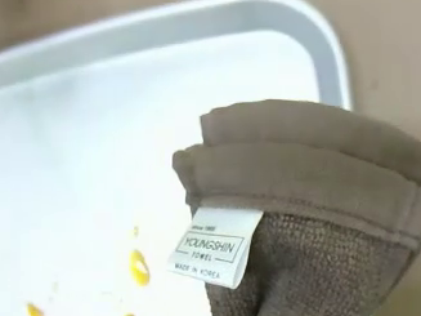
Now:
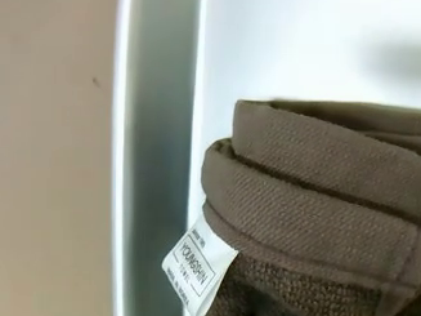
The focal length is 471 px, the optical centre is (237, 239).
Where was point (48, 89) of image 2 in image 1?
out of view
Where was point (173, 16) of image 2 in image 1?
out of view
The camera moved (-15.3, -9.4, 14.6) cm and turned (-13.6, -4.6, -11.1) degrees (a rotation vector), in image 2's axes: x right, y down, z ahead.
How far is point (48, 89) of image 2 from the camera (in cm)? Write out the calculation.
In image 1: out of view, so can't triangulate
Depth ≈ 17.4 cm
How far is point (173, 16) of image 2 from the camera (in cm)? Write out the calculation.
In image 1: out of view, so can't triangulate
Depth ≈ 13.8 cm
